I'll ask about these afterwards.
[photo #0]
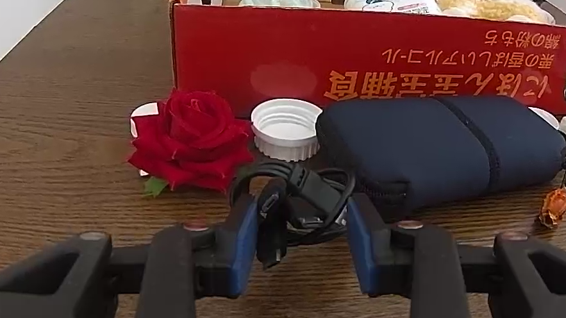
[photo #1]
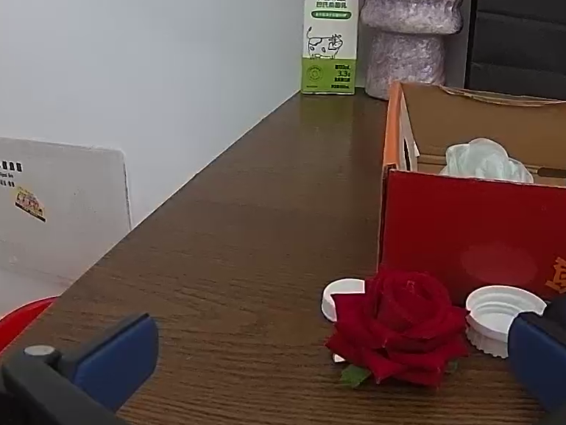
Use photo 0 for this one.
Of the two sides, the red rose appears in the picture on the left.
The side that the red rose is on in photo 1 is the right.
